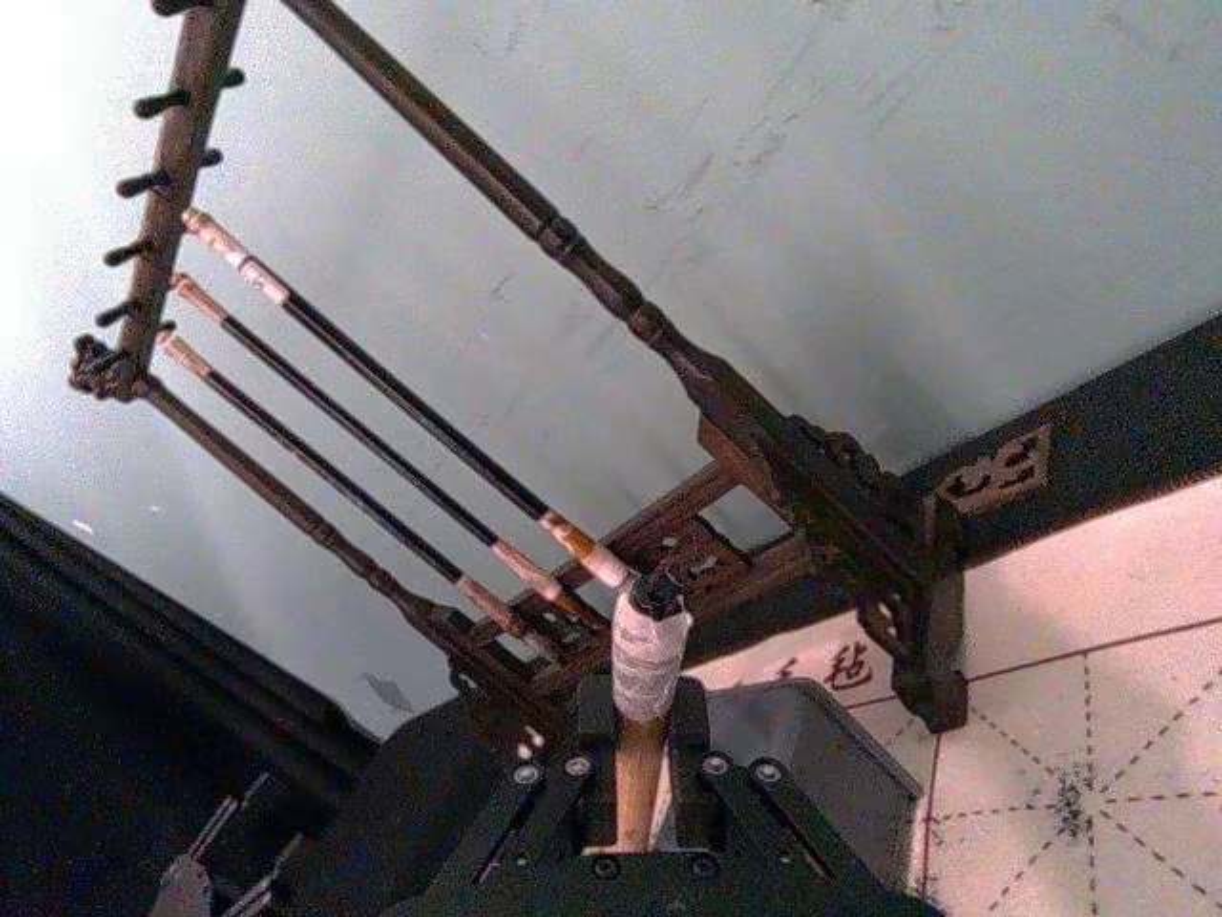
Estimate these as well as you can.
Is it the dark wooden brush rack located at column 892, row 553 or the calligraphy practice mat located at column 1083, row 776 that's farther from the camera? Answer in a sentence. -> Depth comparison of the dark wooden brush rack located at column 892, row 553 and the calligraphy practice mat located at column 1083, row 776: the farther is the dark wooden brush rack.
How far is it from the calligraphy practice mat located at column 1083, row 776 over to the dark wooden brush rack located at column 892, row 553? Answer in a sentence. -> Measured in 3D, the distance from the calligraphy practice mat located at column 1083, row 776 to the dark wooden brush rack located at column 892, row 553 is 91 millimeters.
